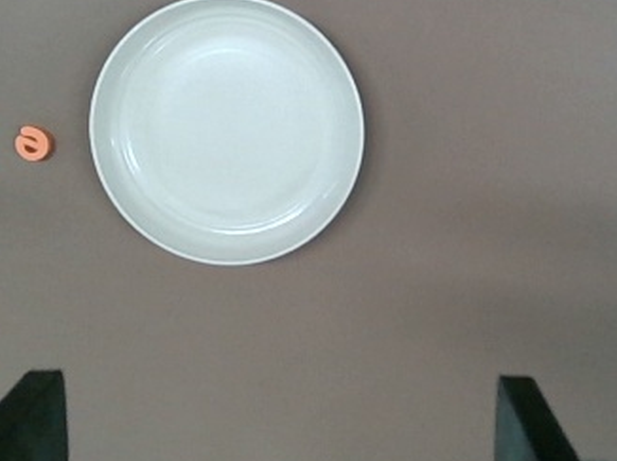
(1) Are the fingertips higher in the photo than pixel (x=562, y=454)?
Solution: yes
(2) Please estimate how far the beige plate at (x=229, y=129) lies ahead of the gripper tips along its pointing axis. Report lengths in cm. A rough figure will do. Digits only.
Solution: 39
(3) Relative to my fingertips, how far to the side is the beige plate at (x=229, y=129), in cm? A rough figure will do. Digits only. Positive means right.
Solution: -6
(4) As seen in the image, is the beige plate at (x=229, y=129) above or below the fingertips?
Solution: above
